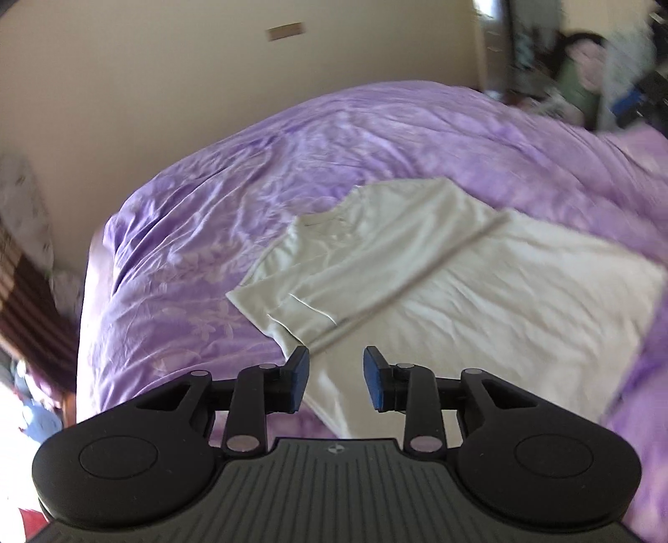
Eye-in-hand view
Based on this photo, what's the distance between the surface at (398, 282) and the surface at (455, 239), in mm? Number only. 135
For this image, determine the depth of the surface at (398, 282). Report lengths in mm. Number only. 467
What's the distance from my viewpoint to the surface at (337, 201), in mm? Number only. 653
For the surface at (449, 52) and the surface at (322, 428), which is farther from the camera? surface at (449, 52)
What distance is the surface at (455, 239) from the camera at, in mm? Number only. 500
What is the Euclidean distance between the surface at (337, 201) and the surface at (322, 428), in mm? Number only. 471
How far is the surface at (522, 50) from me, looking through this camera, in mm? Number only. 3037
